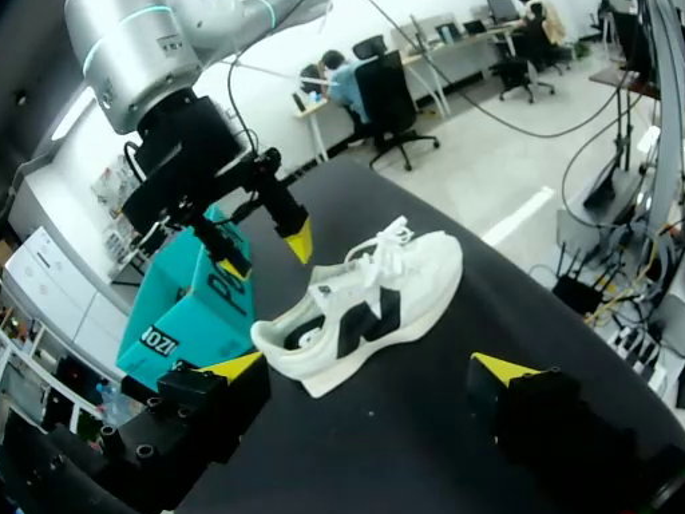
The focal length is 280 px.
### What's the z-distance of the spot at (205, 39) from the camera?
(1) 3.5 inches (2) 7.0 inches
2

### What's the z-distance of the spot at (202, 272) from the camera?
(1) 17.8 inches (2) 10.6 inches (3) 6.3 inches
1

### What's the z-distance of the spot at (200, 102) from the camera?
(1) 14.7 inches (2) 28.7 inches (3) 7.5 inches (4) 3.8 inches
3

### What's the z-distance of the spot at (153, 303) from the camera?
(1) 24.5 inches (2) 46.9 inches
1

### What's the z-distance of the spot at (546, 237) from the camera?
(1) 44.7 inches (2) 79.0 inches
1

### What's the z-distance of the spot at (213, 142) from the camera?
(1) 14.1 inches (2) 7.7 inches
2

